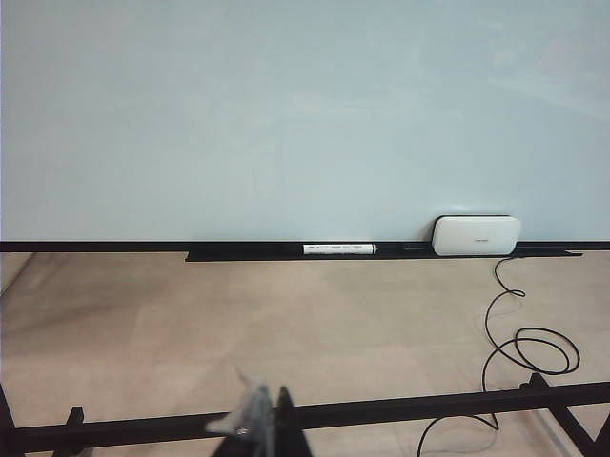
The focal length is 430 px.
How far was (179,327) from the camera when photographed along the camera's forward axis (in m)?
1.488

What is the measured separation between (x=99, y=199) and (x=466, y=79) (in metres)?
0.502

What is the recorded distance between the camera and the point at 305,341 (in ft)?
4.806

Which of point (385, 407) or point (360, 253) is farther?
point (385, 407)

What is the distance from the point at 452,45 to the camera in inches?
21.28

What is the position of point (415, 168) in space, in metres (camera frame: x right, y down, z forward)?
(0.143, -0.087, 0.609)

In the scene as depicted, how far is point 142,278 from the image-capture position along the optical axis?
5.726ft

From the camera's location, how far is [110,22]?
48.0 centimetres

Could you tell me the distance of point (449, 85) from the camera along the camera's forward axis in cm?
56.3

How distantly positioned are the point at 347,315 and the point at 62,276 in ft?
3.716

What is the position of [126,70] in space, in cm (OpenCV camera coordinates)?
(-21.7, -18.4, 50.4)

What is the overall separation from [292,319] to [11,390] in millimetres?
853

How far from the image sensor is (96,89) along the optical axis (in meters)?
0.509

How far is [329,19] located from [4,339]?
147.0 centimetres

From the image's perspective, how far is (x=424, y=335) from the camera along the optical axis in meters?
1.524

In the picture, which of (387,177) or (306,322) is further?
(306,322)

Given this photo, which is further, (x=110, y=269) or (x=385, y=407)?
(x=110, y=269)

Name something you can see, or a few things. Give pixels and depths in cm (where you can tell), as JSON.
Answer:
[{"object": "black cable", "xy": [531, 340]}, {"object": "white rounded box", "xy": [477, 235], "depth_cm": 64.1}]
